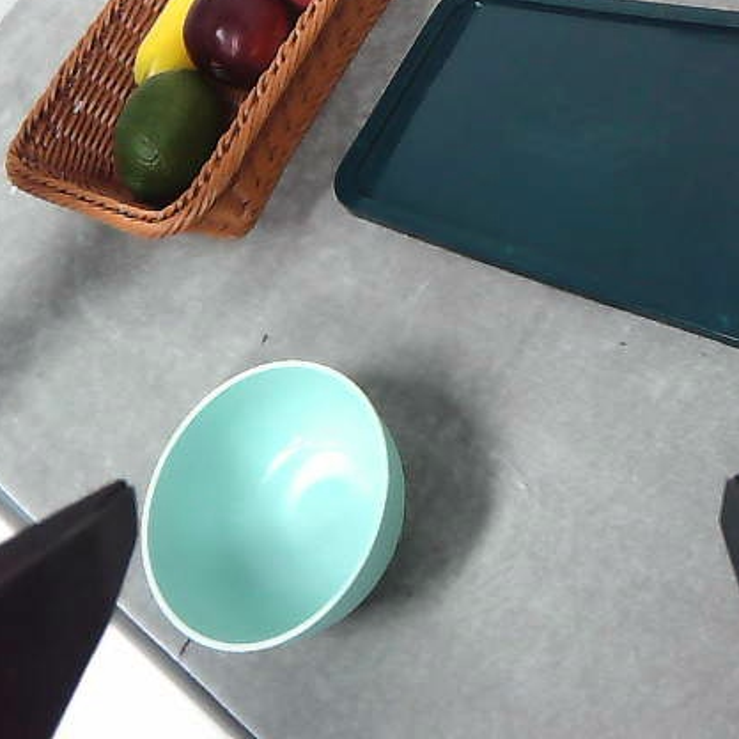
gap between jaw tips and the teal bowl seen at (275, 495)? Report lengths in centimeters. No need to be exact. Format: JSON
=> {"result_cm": 28}
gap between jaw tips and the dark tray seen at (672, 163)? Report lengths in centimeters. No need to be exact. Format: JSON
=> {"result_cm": 30}
